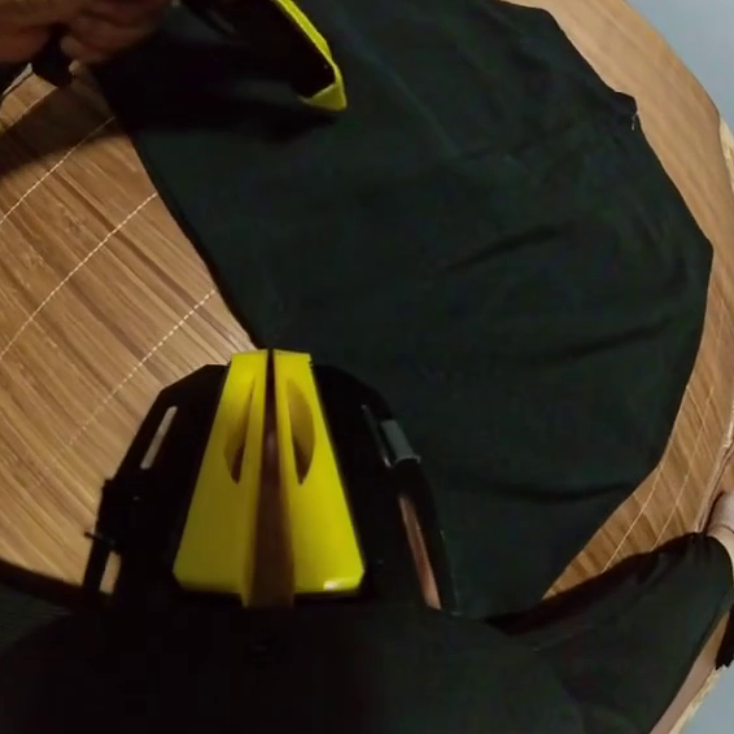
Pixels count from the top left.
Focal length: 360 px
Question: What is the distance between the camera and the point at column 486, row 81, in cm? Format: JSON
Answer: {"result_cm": 36.4}

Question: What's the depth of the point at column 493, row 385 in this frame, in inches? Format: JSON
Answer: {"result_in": 12.5}

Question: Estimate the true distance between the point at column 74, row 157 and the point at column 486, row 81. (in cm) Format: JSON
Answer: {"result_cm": 46.8}

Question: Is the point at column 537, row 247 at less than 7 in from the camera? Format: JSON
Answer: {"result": false}

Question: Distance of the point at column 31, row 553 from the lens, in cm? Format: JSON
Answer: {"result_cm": 19.1}

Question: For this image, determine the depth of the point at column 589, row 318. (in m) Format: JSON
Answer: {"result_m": 0.367}

